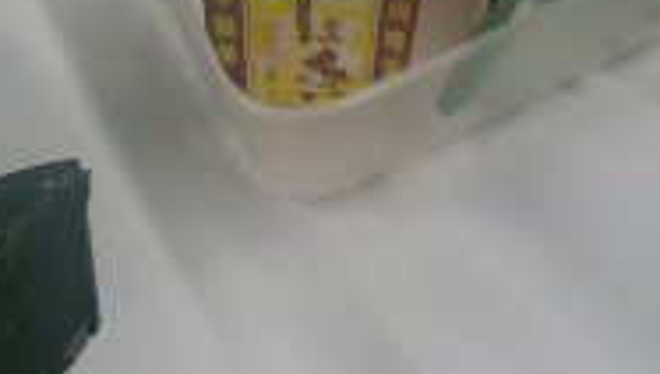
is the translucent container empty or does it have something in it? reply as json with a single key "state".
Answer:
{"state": "has something in it"}
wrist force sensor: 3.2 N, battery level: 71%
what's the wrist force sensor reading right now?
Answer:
3.2 N
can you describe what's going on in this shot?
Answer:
a rounded corner of a translucent whitish container sits on a pale surface, with something yellow and brown with chinese-style characters showing inside it. there's a bit of green by the container's right side, and a dark green object pokes in from the left edge. the picture is pretty blurry.
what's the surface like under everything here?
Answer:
a plain white or light grey surface
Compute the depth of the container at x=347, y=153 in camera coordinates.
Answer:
8 inches.
